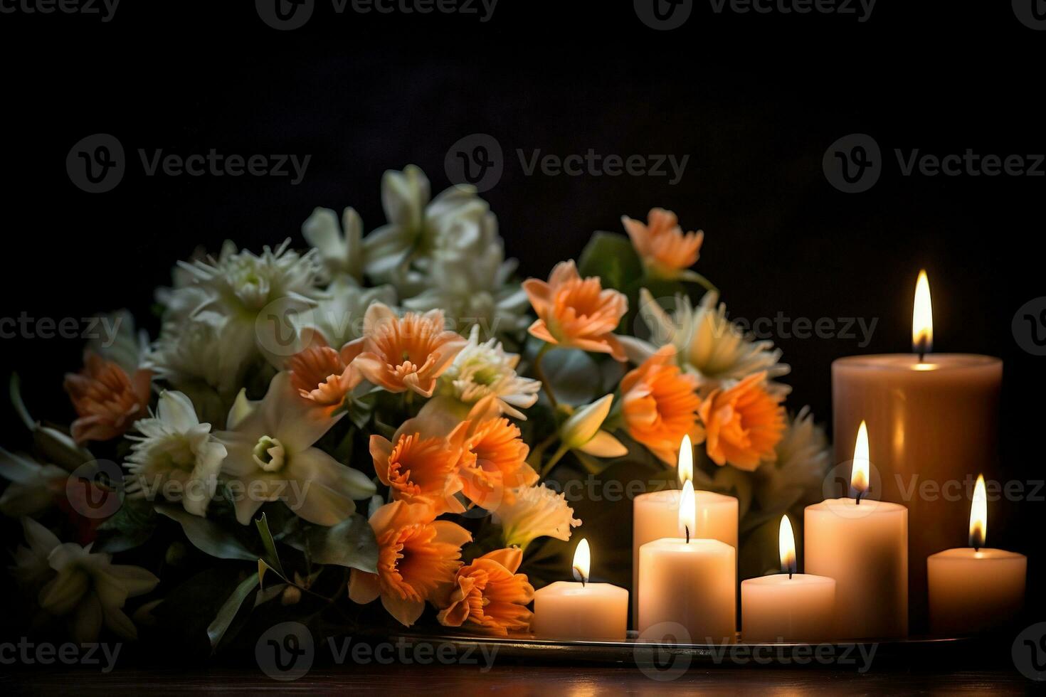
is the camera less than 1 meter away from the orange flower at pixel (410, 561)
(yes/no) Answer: Yes
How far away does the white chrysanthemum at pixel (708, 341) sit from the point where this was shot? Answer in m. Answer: 0.863 meters
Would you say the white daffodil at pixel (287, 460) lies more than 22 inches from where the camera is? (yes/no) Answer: Yes
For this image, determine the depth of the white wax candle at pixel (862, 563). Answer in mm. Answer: 775 millimeters
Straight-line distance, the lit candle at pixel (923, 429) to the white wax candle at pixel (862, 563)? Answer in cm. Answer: 7.5 centimeters
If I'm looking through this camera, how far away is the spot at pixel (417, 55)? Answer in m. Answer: 1.022 meters
